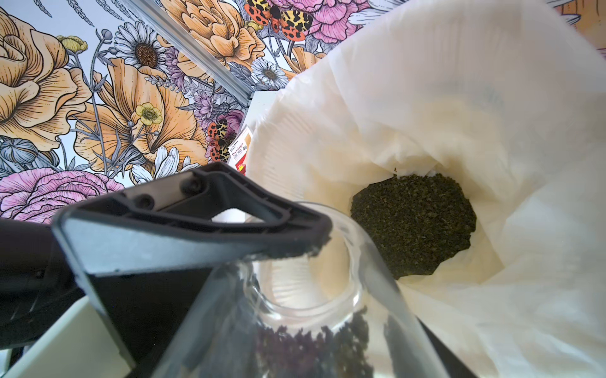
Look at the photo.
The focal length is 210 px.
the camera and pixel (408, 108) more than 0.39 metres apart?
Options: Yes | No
No
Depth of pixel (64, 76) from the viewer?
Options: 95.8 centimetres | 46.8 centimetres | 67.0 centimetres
46.8 centimetres
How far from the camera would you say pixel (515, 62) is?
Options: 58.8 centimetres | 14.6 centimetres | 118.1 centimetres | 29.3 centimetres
14.6 centimetres
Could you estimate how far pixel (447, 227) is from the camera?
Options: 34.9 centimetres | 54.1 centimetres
34.9 centimetres
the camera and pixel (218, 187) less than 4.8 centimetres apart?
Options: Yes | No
No
